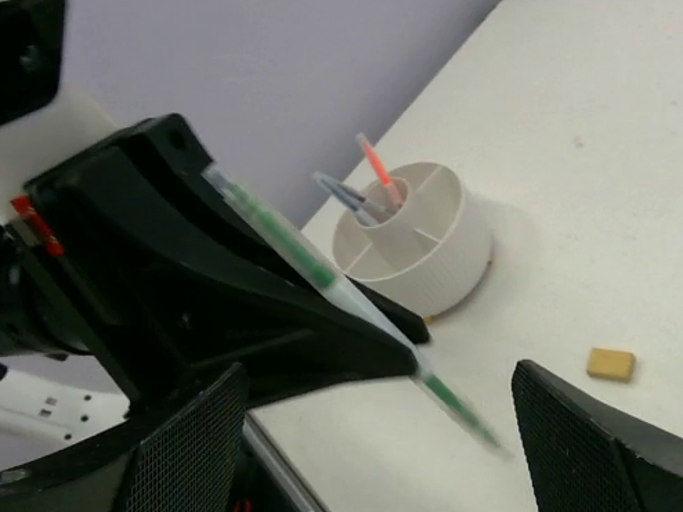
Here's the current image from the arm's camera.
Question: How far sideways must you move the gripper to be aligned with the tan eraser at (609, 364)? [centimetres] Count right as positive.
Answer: 17.9

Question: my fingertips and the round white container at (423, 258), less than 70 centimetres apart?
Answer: Yes.

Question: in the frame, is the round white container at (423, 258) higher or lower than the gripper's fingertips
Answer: Higher.

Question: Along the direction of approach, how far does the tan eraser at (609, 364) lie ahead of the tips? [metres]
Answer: 0.153

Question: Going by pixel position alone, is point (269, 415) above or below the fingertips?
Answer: Below.

